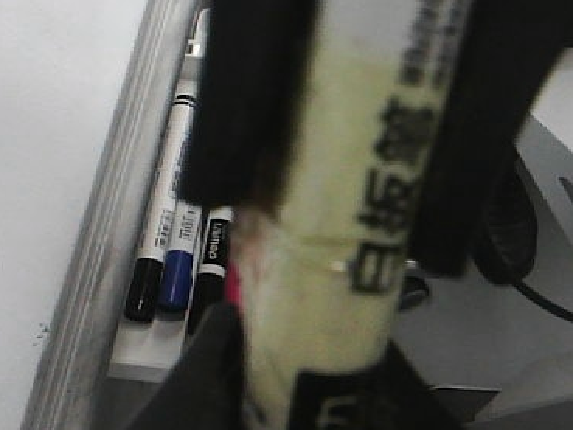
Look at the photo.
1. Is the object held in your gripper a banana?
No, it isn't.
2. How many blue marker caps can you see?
There is one blue marker cap.
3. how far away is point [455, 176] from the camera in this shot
9.4 centimetres
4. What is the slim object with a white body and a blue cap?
Marker
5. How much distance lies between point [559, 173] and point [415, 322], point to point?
79.5 centimetres
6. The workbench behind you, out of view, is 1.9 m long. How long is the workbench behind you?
The workbench behind you is 1.9 m long.
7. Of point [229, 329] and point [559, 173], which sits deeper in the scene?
Point [559, 173]
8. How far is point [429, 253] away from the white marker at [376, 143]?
1.8 centimetres
